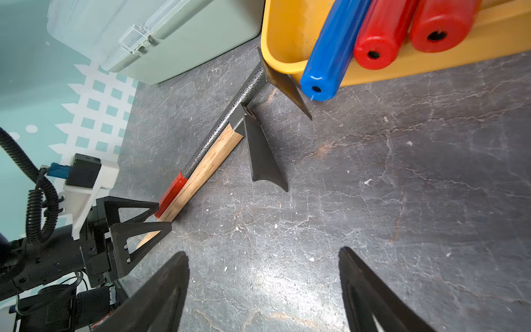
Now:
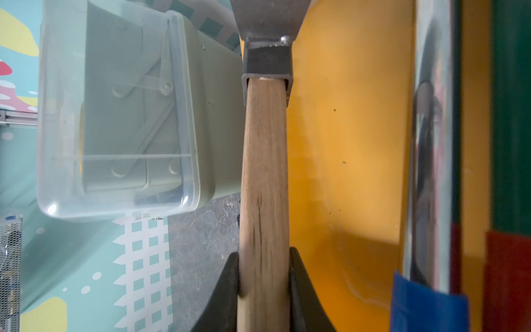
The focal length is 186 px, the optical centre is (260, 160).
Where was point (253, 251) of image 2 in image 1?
moved
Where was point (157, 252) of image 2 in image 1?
[108, 141]
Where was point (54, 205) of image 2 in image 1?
out of view
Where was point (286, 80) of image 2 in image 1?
out of view
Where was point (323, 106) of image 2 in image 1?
out of view
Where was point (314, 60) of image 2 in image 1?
out of view
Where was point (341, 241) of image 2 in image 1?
hidden
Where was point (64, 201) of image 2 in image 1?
out of view
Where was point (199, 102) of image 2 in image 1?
out of view
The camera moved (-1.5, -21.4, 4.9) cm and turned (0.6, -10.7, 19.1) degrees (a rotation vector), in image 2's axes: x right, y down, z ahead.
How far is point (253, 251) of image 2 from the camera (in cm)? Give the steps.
Same point in image 1: it moved, so can't triangulate
Estimated depth: about 7.7 cm
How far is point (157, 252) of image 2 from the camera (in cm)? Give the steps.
Same point in image 1: (108, 141)
Lens distortion: small, but non-square pixels can throw off triangulation
Estimated depth: about 68.8 cm
